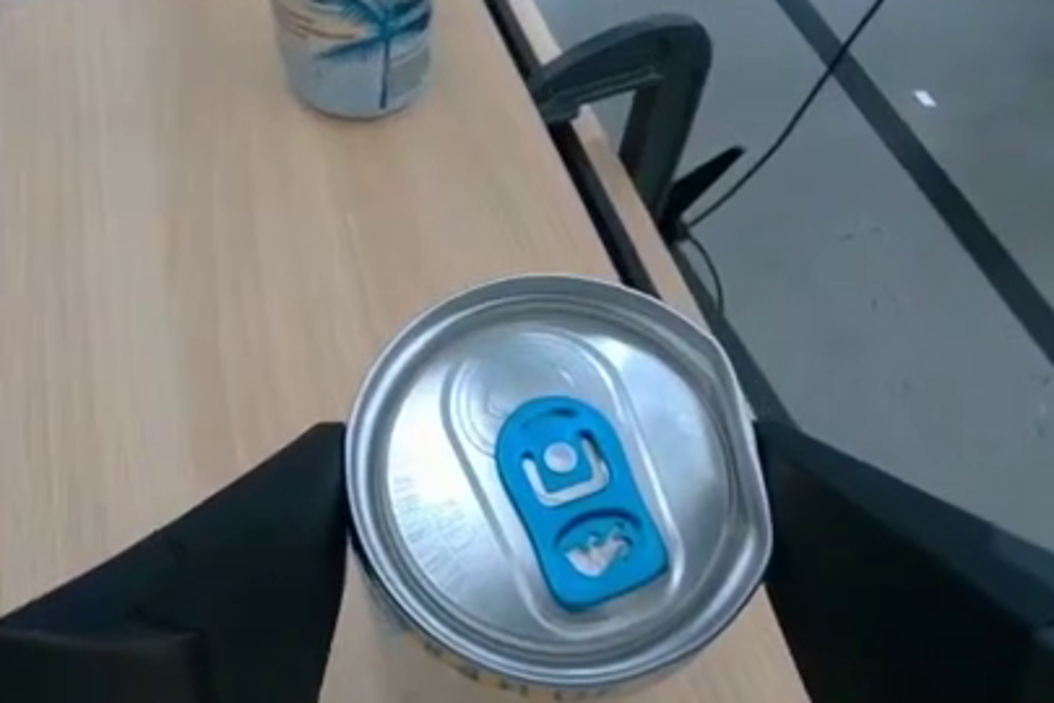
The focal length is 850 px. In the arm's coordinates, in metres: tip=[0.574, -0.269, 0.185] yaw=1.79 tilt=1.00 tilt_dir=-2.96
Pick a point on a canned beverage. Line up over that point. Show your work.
Canned beverage: at (558, 501)
Spot straight below the gripper: (566, 454)
Offset right in the picture ≈ -0.002 m
Offset up in the picture ≈ -0.011 m
Picture right, in the arm's axes = (cos(yaw), sin(yaw)) = (cos(1.79), sin(1.79)) = (-0.217, 0.976)
Picture up, in the arm's axes = (-sin(yaw), cos(yaw)) = (-0.976, -0.217)
Move = offset right · picture right + offset up · picture up = -0.002 · (-0.217, 0.976) + (-0.011) · (-0.976, -0.217) = (0.011, 0.000) m
Goal = tip + move = (0.574, -0.269) + (0.011, 0.000) = (0.585, -0.269) m
Length of the move = √(0.011² + 0.000²) = 0.011 m
Lined up already (within 0.02 m)? 0.011 < 0.02, so yes
